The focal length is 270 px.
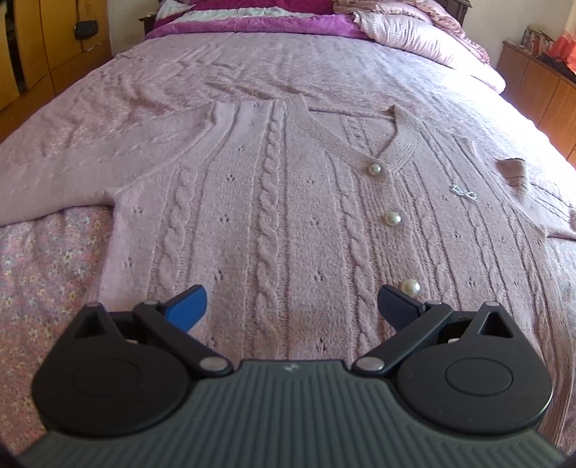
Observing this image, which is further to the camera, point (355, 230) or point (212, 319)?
point (355, 230)

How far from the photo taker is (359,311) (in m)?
0.167

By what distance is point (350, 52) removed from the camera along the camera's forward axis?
730mm

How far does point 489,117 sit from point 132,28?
2.563 metres

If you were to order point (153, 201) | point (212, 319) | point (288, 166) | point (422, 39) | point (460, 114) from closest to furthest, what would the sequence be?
point (212, 319) → point (153, 201) → point (288, 166) → point (460, 114) → point (422, 39)

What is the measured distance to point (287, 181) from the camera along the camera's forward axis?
0.241 meters

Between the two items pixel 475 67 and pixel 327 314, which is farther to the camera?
pixel 475 67

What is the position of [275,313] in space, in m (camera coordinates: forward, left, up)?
(0.161, 0.010, -0.056)

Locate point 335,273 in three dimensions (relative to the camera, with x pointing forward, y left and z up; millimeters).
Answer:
(185, -31, -35)

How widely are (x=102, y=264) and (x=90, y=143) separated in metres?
0.219

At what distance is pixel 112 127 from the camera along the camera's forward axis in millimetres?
306

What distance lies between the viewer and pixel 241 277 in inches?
6.95

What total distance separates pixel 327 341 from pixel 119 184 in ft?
0.754

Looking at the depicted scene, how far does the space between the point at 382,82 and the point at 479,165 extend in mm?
329

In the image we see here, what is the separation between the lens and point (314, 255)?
19.3 centimetres

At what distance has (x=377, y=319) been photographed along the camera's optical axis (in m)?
0.164

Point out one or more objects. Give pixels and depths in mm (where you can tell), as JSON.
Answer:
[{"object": "pearl button", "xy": [393, 218], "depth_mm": 218}, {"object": "cardigan", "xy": [274, 223], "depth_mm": 208}, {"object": "bed", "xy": [43, 274]}, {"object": "sleeve", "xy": [72, 158], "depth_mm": 249}]

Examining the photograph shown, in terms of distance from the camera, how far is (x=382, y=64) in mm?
675
